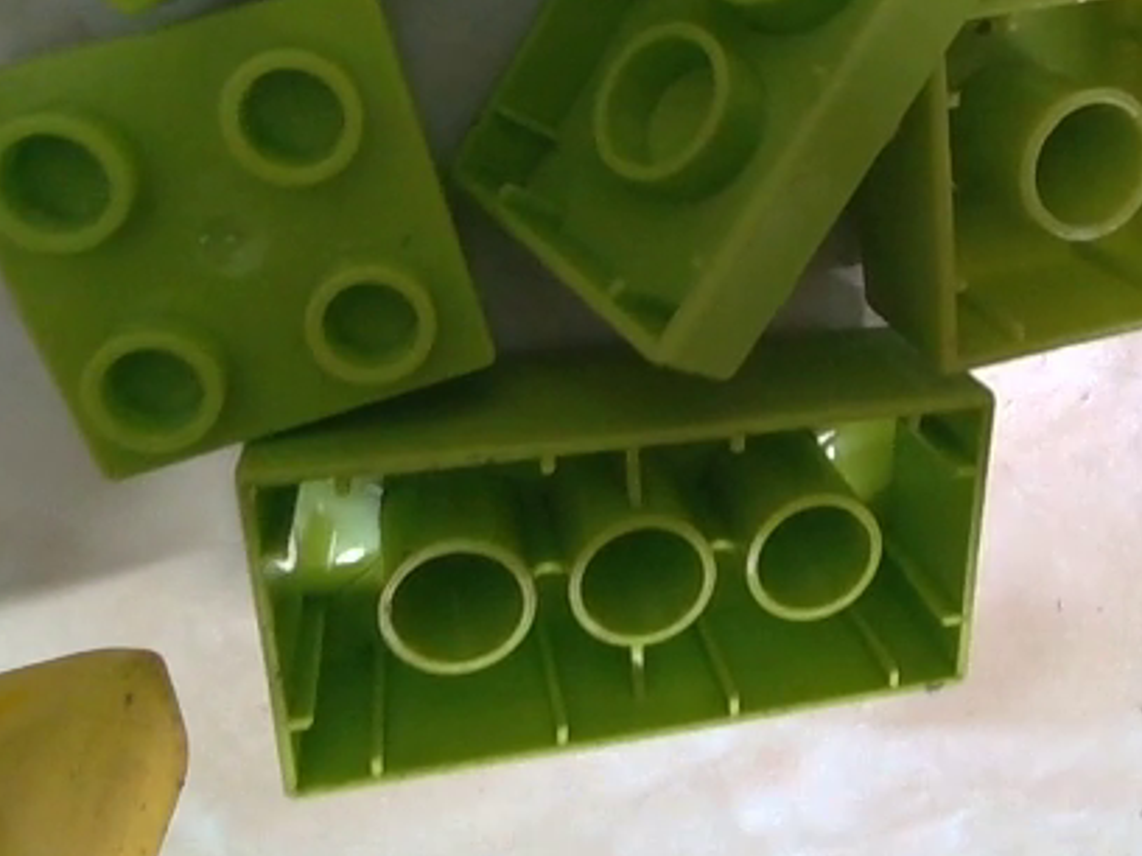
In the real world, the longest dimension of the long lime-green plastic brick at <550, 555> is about 6.2 cm.
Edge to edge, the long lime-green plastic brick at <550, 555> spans 3.5 cm.
